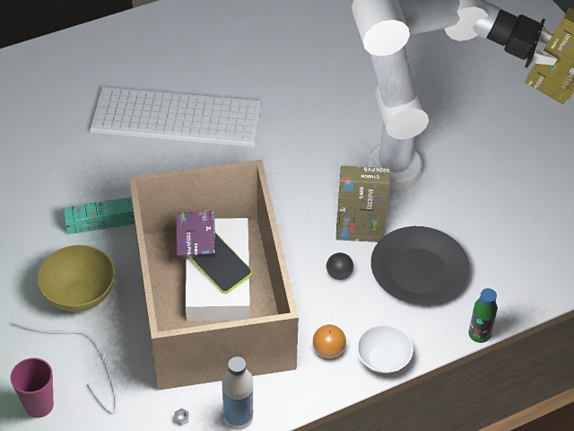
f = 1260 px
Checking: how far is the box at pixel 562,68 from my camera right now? 2.48 meters or so.
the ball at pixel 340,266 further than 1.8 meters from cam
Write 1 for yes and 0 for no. 1
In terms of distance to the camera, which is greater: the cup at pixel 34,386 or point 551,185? That's point 551,185.
